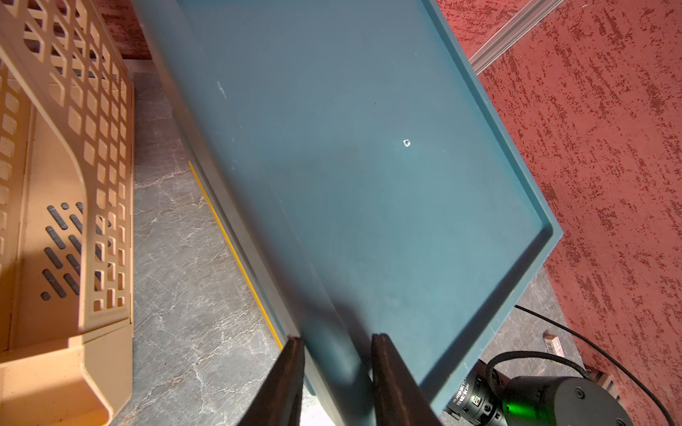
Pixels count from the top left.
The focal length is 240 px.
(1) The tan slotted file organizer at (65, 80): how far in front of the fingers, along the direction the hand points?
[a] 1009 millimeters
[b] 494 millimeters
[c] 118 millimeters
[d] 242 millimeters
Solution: [c] 118 millimeters
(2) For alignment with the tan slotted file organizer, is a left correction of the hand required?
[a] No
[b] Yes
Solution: [b] Yes
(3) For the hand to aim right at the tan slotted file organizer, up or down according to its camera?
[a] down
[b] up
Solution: [b] up
